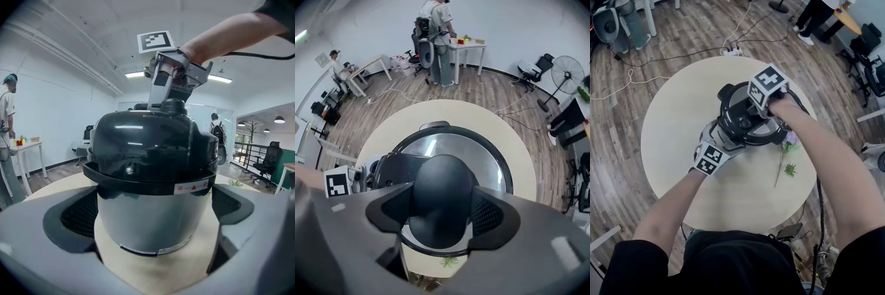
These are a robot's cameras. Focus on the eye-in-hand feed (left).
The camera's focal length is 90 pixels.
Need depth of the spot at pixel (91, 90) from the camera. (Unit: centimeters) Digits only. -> 266.4
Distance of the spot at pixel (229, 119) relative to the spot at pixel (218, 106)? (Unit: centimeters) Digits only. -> 85.7
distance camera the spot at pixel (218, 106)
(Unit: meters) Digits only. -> 2.896
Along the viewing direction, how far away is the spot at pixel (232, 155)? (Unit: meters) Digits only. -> 2.958
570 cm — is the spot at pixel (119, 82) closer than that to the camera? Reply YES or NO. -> YES
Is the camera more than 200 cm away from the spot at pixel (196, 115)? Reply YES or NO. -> YES
